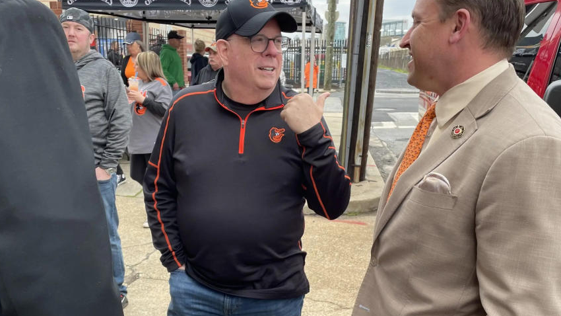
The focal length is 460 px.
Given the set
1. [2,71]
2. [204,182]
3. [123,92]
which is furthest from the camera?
[123,92]

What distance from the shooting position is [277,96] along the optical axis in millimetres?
1933

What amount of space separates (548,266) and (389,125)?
11.5 m

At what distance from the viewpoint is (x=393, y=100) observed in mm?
18989

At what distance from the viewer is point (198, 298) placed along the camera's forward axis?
187cm

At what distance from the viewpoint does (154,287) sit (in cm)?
362

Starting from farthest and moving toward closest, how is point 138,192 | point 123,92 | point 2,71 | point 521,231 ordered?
1. point 138,192
2. point 123,92
3. point 521,231
4. point 2,71

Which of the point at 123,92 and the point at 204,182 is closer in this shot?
the point at 204,182

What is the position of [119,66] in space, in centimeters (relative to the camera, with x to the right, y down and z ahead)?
(-339, -193, 969)

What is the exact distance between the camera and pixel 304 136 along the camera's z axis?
5.63 feet

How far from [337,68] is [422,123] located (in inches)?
1110

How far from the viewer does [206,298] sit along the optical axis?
186cm

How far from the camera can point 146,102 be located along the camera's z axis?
426 centimetres

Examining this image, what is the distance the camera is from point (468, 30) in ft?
3.83

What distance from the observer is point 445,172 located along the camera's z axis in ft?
3.69

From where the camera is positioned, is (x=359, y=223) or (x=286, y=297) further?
(x=359, y=223)

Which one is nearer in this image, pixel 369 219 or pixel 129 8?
pixel 369 219

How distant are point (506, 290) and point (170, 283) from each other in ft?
4.56

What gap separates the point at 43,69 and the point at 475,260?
3.40ft

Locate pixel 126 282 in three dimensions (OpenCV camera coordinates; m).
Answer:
(-1.24, 1.00, 3.69)

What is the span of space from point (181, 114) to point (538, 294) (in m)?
1.42

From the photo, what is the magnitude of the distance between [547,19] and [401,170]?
5.23 feet

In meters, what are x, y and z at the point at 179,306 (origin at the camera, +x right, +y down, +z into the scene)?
(-0.42, 0.62, 1.91)
